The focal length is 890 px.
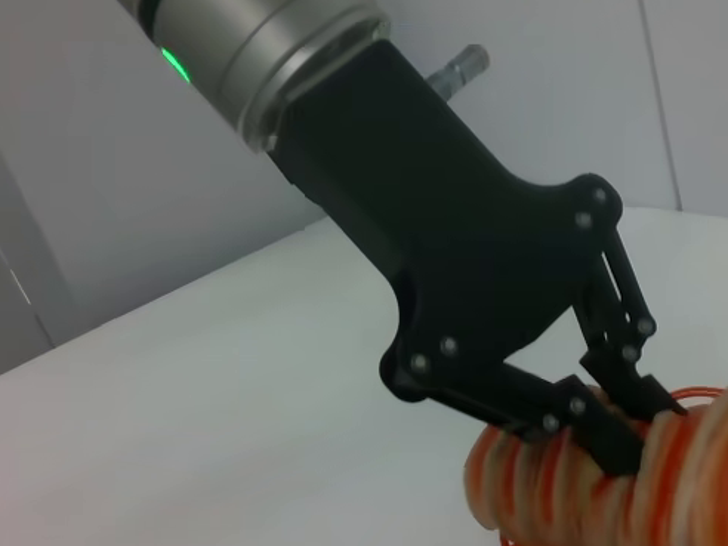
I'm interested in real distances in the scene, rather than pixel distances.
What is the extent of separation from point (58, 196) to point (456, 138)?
2.479 ft

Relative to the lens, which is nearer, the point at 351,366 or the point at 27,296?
the point at 351,366

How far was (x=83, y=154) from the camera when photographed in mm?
901

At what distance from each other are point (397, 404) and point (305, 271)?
32.6 cm

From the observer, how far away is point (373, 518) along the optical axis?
0.448 metres

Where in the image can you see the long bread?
(696, 486)

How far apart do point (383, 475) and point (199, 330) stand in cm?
36.2

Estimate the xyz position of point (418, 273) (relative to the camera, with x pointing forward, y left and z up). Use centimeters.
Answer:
(21.9, -1.3, 0.0)

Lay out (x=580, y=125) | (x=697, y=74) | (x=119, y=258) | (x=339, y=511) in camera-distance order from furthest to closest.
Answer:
(x=119, y=258) → (x=580, y=125) → (x=697, y=74) → (x=339, y=511)

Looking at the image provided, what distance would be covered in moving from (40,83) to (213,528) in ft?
1.776

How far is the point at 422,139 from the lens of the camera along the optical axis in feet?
0.725

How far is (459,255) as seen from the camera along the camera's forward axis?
0.220 m

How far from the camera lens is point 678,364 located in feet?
1.568

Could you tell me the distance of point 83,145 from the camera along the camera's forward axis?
0.899 m

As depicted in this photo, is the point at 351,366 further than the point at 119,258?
No

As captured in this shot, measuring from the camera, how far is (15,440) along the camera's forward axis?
2.326ft

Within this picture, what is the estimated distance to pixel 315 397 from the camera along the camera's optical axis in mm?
597

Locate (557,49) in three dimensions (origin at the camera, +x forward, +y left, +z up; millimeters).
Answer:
(714, -153, 177)
